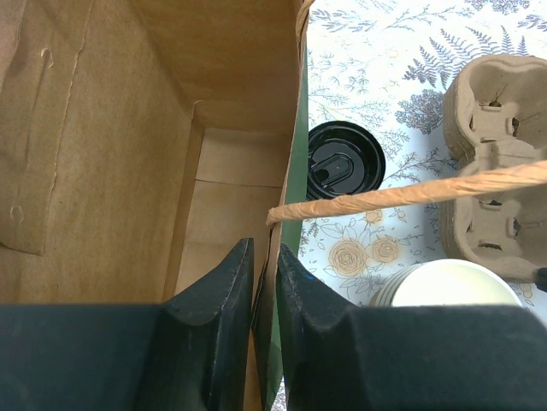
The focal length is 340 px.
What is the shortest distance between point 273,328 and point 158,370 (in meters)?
0.095

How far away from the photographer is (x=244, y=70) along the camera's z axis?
26.7 cm

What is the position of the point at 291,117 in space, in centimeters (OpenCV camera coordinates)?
(2.3, -8.8, 32.6)

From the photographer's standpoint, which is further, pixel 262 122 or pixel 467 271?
pixel 262 122

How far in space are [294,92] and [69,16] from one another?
0.168m

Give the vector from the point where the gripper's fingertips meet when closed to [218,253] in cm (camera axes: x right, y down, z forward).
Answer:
(-4.9, 2.8, 19.6)

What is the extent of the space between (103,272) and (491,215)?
13.64 inches

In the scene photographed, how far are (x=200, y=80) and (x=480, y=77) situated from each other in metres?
0.273

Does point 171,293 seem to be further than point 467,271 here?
Yes

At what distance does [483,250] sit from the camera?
1.012 feet

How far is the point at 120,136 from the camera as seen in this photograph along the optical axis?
22.5 cm

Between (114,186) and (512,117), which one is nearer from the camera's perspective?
(114,186)

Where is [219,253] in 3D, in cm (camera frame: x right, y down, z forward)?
(-4.9, 4.6, 34.6)

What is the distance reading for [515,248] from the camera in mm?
315

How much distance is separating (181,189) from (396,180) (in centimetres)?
23.3

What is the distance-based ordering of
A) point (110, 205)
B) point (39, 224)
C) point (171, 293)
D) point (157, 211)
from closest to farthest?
point (39, 224), point (110, 205), point (157, 211), point (171, 293)

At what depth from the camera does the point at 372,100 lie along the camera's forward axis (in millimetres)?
401

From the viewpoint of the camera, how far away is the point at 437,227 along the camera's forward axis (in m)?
0.357

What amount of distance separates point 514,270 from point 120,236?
1.038 ft

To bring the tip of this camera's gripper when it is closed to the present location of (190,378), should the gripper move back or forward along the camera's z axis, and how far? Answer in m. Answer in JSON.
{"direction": "back", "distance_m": 0.102}

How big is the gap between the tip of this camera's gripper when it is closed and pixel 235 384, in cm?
7.6

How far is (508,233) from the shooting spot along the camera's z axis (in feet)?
1.044

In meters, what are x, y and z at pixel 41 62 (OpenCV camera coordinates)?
(-0.109, -0.071, 0.160)

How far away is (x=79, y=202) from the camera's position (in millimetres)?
193

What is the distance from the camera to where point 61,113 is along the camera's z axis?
174mm

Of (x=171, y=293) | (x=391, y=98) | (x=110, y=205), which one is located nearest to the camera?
(x=110, y=205)

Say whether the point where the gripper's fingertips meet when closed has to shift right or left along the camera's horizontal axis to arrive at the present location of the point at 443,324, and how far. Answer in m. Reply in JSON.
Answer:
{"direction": "right", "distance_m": 0.018}
